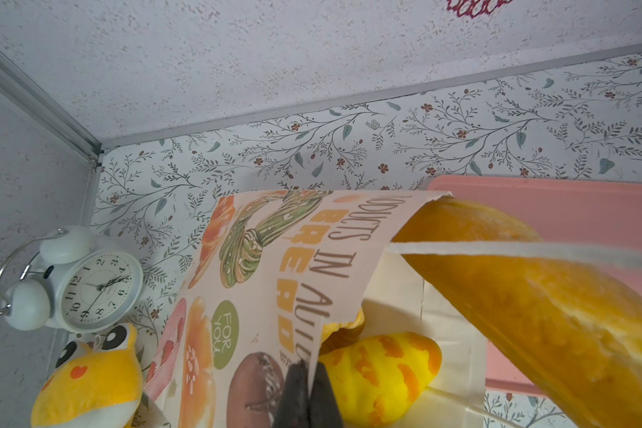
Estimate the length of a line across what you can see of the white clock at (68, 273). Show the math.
Physical size ≈ 11.0 cm
Opposite edges: (66, 329), (71, 225)
Size in pixels = √((71 - 66)² + (329 - 225)²) = 104 px
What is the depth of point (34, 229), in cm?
41.8
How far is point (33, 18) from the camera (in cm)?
34.6
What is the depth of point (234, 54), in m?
0.426
